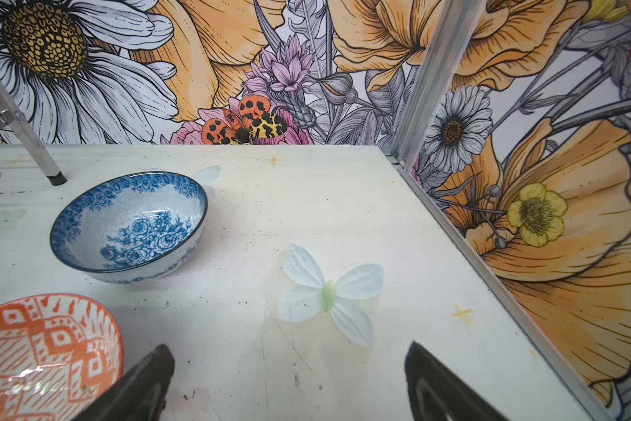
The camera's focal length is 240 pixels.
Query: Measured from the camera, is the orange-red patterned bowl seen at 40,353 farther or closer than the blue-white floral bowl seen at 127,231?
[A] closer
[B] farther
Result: [A] closer
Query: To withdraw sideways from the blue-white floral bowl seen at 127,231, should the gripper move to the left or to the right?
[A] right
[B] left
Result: [A] right
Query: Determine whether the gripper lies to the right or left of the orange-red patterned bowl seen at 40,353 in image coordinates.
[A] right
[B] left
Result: [A] right
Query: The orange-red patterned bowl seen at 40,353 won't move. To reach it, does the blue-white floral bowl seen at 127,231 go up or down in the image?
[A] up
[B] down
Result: [B] down
